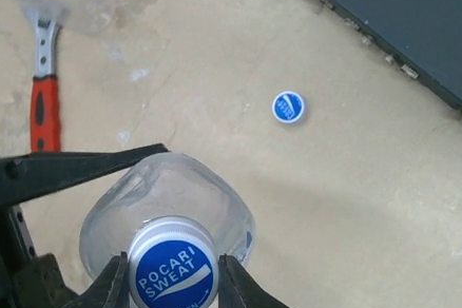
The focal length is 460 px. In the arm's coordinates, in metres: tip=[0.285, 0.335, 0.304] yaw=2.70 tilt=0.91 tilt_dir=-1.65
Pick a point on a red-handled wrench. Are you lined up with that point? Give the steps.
Red-handled wrench: at (45, 101)
Spot straight below the gripper: (175, 271)
Gap right in the picture ≈ -0.284 m
Gap up in the picture ≈ 0.138 m
Picture right, in the arm's axes = (cos(yaw), sin(yaw)) = (cos(2.70), sin(2.70)) = (-0.904, 0.427)
Picture up, in the arm's axes = (-sin(yaw), cos(yaw)) = (-0.427, -0.904)
Move = gap right · picture right + gap up · picture up = -0.284 · (-0.904, 0.427) + 0.138 · (-0.427, -0.904) = (0.198, -0.246) m
New position = tip + move = (0.285, 0.335) + (0.198, -0.246) = (0.483, 0.089) m
Length of the move = √(0.198² + (-0.246)²) = 0.316 m
Lined up (within 0.02 m)? 0.316 ≥ 0.02, so no
